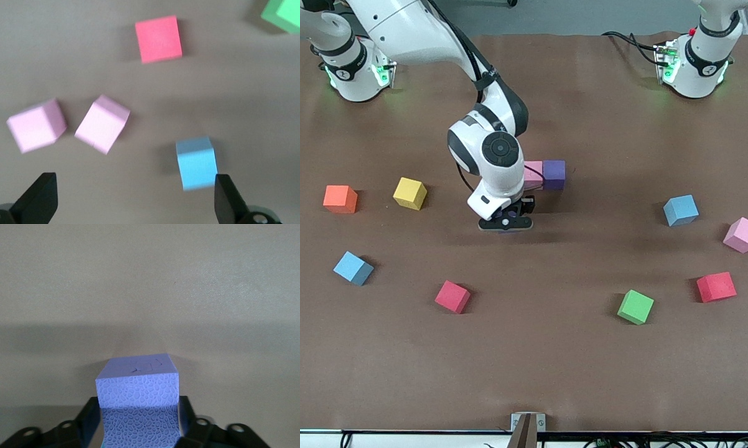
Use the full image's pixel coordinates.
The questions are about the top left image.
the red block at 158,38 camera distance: 40 cm
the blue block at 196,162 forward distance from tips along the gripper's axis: 27 cm
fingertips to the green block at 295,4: 36 cm
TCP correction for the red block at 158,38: 2 cm to the right, 12 cm up
